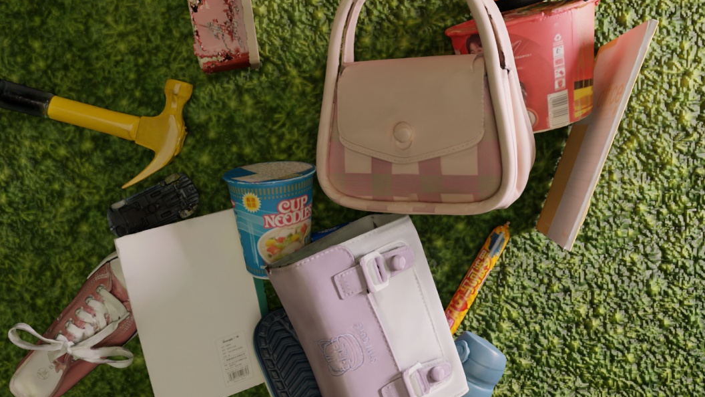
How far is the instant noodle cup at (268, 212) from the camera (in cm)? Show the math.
Edge pixels: (265, 162), (265, 279)
Physical span ≈ 12.4 cm
Span in the image = 279 − 162 = 117 px
Focal length ≈ 610 px
Distance from the camera = focal length × physical span ÷ span in the image = 610 × 12.4 ÷ 117 = 64.6 cm
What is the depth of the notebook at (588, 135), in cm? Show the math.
Edge pixels: (645, 21), (559, 246)
Physical span ≈ 23.5 cm
Span in the image = √((645 − 559)² + (246 − 21)²) = 241 px
Distance from the camera = focal length × physical span ÷ span in the image = 610 × 23.5 ÷ 241 = 59.5 cm
